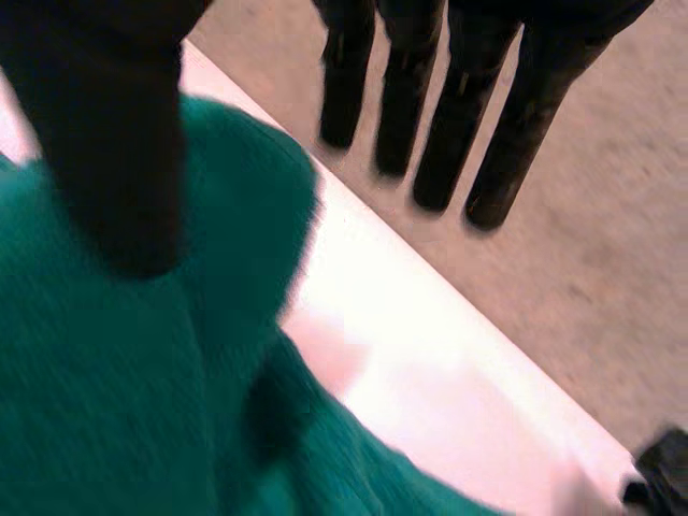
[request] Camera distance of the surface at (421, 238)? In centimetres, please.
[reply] Roughly 60.9 centimetres.
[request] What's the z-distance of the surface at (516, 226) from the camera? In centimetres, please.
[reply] Roughly 55.8 centimetres.
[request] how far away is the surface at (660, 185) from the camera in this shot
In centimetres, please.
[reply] Roughly 48.9 centimetres.
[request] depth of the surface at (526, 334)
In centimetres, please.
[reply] Roughly 57.7 centimetres.
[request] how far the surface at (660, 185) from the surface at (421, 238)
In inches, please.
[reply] Roughly 11.4 inches.
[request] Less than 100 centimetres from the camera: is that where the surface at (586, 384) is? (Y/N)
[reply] Y.
